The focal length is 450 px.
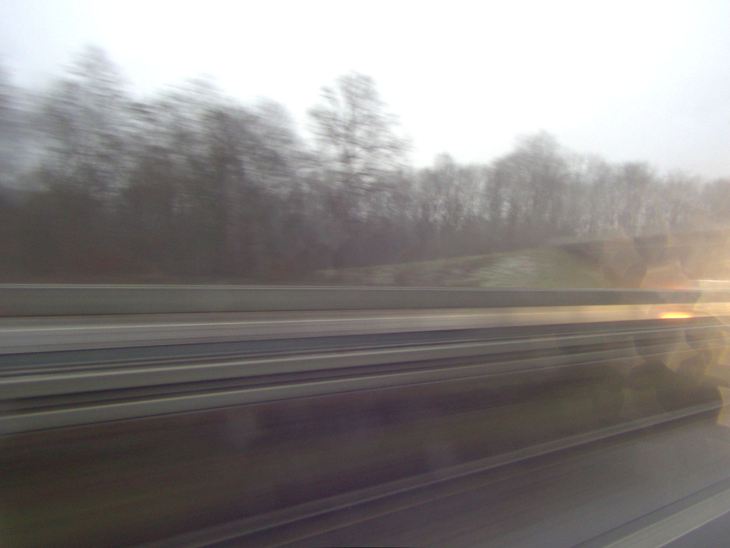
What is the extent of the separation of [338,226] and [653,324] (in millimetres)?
48928

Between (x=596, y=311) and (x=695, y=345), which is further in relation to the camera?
(x=695, y=345)

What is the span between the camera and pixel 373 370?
387 cm

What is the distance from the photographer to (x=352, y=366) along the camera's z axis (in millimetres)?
3734

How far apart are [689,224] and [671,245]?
258cm

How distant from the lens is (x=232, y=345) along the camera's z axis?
3.75m

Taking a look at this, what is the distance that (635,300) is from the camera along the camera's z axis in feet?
20.5

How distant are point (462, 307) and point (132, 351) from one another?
3.05 metres

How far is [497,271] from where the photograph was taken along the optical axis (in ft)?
139

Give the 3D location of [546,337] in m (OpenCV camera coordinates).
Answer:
(2.03, 0.68, 5.00)

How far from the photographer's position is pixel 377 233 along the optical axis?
5402 cm

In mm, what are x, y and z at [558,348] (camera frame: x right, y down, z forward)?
(2244, 829, 5189)

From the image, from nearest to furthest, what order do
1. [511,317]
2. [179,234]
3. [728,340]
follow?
[511,317] → [728,340] → [179,234]

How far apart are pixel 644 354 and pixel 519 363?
10.7 ft

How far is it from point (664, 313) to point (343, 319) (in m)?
5.82

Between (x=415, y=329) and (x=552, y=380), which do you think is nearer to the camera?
(x=415, y=329)

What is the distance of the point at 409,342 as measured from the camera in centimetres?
405

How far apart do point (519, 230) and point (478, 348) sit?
39510 mm

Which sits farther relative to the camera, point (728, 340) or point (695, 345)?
point (728, 340)

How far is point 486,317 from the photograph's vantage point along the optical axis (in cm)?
481

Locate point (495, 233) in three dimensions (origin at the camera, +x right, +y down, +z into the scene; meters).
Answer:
(12.26, -3.66, 42.20)

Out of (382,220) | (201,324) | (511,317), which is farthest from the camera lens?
(382,220)

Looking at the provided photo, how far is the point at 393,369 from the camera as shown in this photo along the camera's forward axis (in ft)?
13.0
